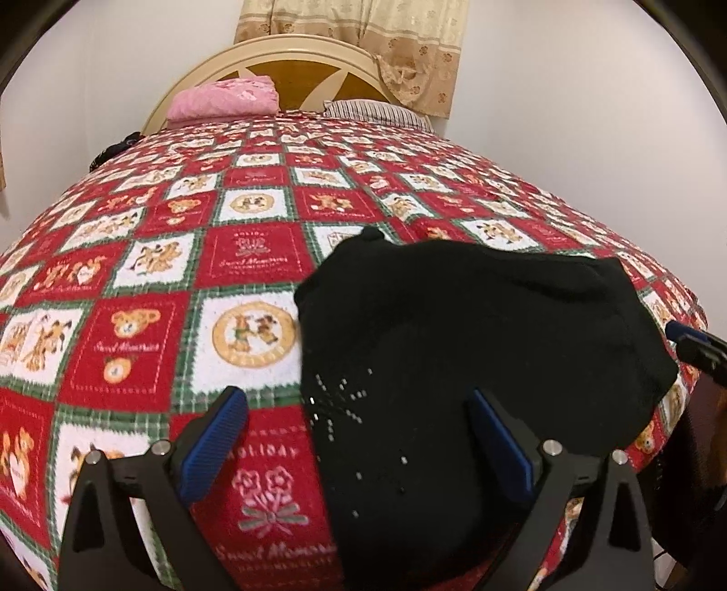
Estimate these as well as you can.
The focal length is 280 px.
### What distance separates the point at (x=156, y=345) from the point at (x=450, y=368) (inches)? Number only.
6.4

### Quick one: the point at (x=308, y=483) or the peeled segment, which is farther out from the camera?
no peeled segment in this image

